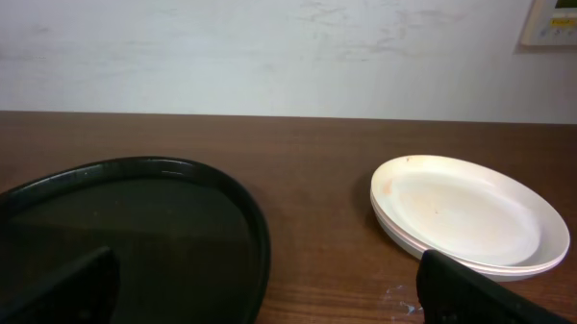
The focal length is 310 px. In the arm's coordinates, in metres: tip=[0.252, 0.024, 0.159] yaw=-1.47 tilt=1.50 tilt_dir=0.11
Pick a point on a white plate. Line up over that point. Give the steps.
White plate: at (456, 208)
Going straight down, the gripper lands: below the picture
Offset right in the picture ≈ 0.214 m
Offset up in the picture ≈ 0.223 m
Picture right, in the arm's axes = (cos(yaw), sin(yaw)) = (cos(-1.47), sin(-1.47)) = (0.101, -0.995)
Picture up, in the arm's axes = (-sin(yaw), cos(yaw)) = (0.995, 0.101)
Move = offset right * picture right + offset up * picture up = 0.214 * (0.101, -0.995) + 0.223 * (0.995, 0.101) = (0.243, -0.190) m
Goal = tip + move = (0.252, 0.024) + (0.243, -0.190) = (0.495, -0.166) m
Length of the move = sqrt(0.243^2 + (-0.190)^2) = 0.308 m
Lined up to begin with (within 0.02 m)? 0.308 >= 0.02, so no
